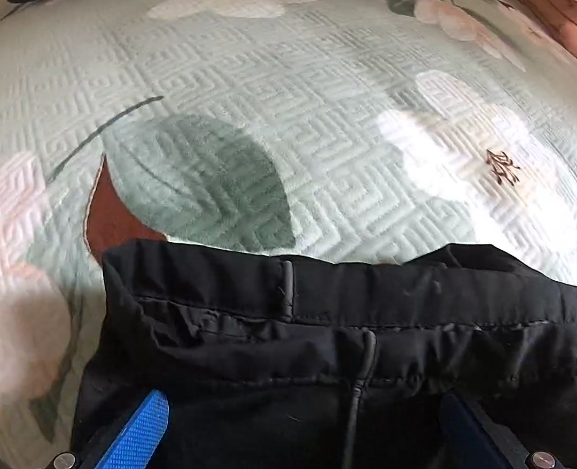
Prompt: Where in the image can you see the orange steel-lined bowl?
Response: not in this picture

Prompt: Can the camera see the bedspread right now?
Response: yes

